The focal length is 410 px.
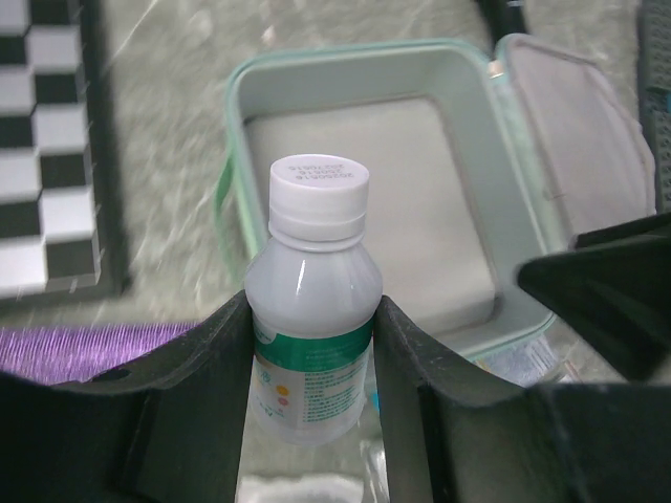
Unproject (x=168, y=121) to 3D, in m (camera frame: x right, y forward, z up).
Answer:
(-0.148, 0.365, 0.119)

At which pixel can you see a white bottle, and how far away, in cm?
(315, 304), 11.7 cm

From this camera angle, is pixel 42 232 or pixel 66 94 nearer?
pixel 42 232

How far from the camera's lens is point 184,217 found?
0.353m

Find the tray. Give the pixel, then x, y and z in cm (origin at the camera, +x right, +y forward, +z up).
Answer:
[430, 199], at (9.4, 40.3, 5.3)

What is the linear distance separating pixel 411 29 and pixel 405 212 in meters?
0.206

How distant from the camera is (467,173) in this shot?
407 millimetres

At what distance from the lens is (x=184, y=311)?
0.339 m

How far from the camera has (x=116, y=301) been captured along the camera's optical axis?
32.9 cm

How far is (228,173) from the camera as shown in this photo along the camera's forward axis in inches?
14.27

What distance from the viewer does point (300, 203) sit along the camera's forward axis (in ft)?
0.361

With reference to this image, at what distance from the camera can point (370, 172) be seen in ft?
1.289

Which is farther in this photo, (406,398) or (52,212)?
(52,212)

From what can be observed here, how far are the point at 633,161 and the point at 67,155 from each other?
55.8 centimetres

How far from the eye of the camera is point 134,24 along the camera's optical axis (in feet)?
1.233

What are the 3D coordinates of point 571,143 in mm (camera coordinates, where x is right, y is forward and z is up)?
(215, 367, 100)

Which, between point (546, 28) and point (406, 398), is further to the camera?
point (546, 28)

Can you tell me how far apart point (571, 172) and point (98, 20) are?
443 millimetres

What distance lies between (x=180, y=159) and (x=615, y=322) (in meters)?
0.337
